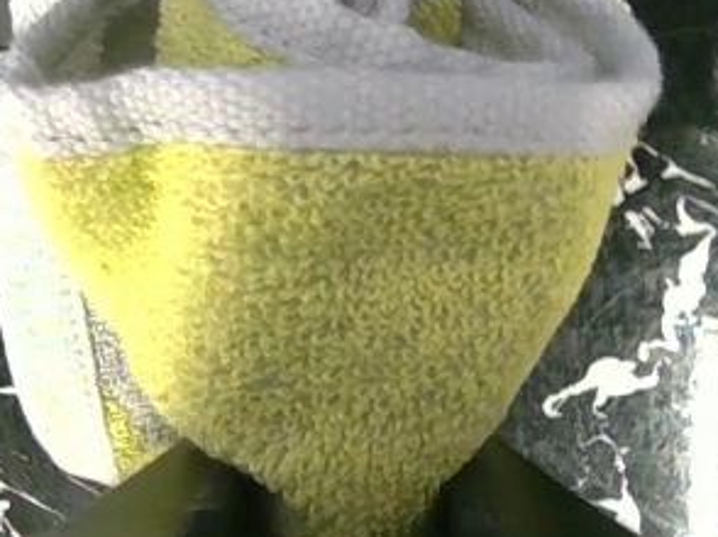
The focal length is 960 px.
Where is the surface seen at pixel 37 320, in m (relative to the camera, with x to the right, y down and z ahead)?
(-0.063, 0.010, 0.188)

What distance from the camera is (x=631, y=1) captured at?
12.9 cm

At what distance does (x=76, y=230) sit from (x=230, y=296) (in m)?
0.02

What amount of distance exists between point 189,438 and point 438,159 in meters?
0.04

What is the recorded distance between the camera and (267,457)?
0.339 feet

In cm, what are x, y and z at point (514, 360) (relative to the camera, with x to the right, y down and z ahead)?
(1.7, 1.0, 10.3)

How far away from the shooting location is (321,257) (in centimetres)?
9.3

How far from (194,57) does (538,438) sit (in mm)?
111

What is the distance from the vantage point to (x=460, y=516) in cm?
9.1

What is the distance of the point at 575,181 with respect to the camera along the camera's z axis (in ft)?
0.31

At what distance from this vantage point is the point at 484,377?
4.02 inches

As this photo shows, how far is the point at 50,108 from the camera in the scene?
98 mm

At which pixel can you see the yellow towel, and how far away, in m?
(318, 286), 0.094 m

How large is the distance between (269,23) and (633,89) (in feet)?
0.12

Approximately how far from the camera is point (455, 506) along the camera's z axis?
0.309 feet
